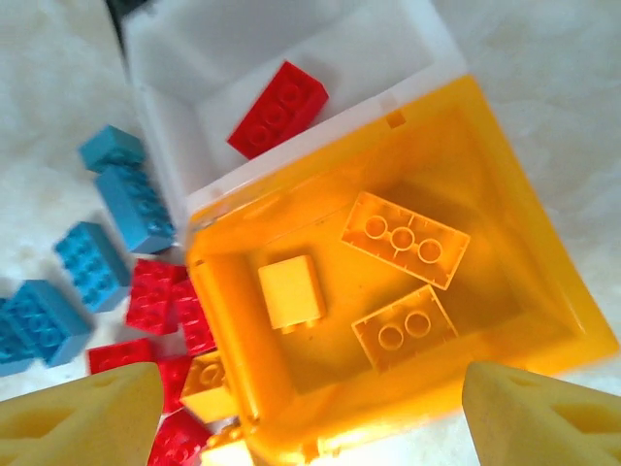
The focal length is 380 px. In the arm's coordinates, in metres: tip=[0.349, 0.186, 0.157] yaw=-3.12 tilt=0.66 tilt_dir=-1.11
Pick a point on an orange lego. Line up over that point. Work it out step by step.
Orange lego: at (425, 248)
Where the gripper would land: (381, 330)
Gap right in the image ≈ 0.025 m
Gap up in the image ≈ 0.044 m
Image right, in the arm's axes = (cos(yaw), sin(yaw)) = (cos(-3.12), sin(-3.12)) = (-1.000, -0.022)
Image up, in the arm's axes = (-sin(yaw), cos(yaw)) = (0.022, -1.000)
Move = gap right × image right + gap up × image up = 0.025 × (-1.000, -0.022) + 0.044 × (0.022, -1.000) = (-0.024, -0.045) m
Goal = tip + move = (0.349, 0.186) + (-0.024, -0.045) = (0.325, 0.141) m
Distance to move = √((-0.024)² + (-0.045)²) = 0.051 m
Lined up to begin with (within 0.02 m)? 0.051 ≥ 0.02, so no
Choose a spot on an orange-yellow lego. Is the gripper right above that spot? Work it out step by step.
Orange-yellow lego: at (414, 324)
Where the gripper would land: (381, 330)
Gap right in the image ≈ 0.018 m
Gap up in the image ≈ 0.004 m
Image right, in the arm's axes = (cos(yaw), sin(yaw)) = (cos(-3.12), sin(-3.12)) = (-1.000, -0.022)
Image up, in the arm's axes = (-sin(yaw), cos(yaw)) = (0.022, -1.000)
Move = gap right × image right + gap up × image up = 0.018 × (-1.000, -0.022) + 0.004 × (0.022, -1.000) = (-0.018, -0.004) m
Goal = tip + move = (0.349, 0.186) + (-0.018, -0.004) = (0.331, 0.182) m
Distance to move = √((-0.018)² + (-0.004)²) = 0.018 m
Lined up (within 0.02 m)? 0.018 < 0.02, so yes
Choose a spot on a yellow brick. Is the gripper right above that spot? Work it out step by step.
Yellow brick: at (206, 395)
Where the gripper would land: (381, 330)
Gap right in the image ≈ -0.105 m
Gap up in the image ≈ -0.042 m
Image right, in the arm's axes = (cos(yaw), sin(yaw)) = (cos(-3.12), sin(-3.12)) = (-1.000, -0.022)
Image up, in the arm's axes = (-sin(yaw), cos(yaw)) = (0.022, -1.000)
Move = gap right × image right + gap up × image up = -0.105 × (-1.000, -0.022) + (-0.042) × (0.022, -1.000) = (0.104, 0.044) m
Goal = tip + move = (0.349, 0.186) + (0.104, 0.044) = (0.453, 0.230) m
Distance to move = √(0.104² + 0.044²) = 0.113 m
Lined up (within 0.02 m)? 0.113 ≥ 0.02, so no
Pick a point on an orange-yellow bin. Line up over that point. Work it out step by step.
Orange-yellow bin: at (439, 159)
Where the gripper would land: (381, 330)
Gap right in the image ≈ 0.034 m
Gap up in the image ≈ 0.094 m
Image right, in the arm's axes = (cos(yaw), sin(yaw)) = (cos(-3.12), sin(-3.12)) = (-1.000, -0.022)
Image up, in the arm's axes = (-sin(yaw), cos(yaw)) = (0.022, -1.000)
Move = gap right × image right + gap up × image up = 0.034 × (-1.000, -0.022) + 0.094 × (0.022, -1.000) = (-0.032, -0.095) m
Goal = tip + move = (0.349, 0.186) + (-0.032, -0.095) = (0.317, 0.091) m
Distance to move = √((-0.032)² + (-0.095)²) = 0.100 m
Lined up to begin with (within 0.02 m)? 0.100 ≥ 0.02, so no
